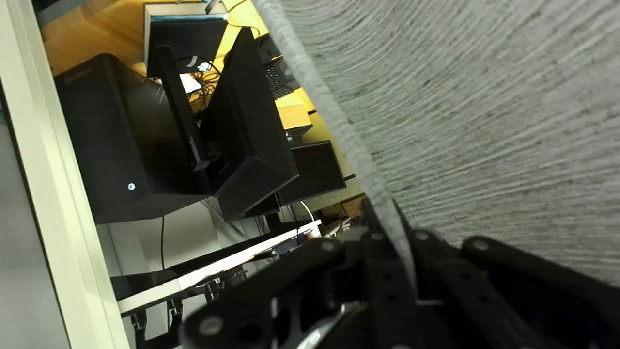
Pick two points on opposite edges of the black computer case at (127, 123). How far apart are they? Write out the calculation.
Actual size: about 53.0 cm
Opposite edges: (105, 53), (156, 217)
Size in the image = sqrt((156 - 105)^2 + (217 - 53)^2) = 172 px
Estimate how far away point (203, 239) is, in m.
1.990
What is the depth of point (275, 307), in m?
0.095
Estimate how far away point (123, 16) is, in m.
0.943
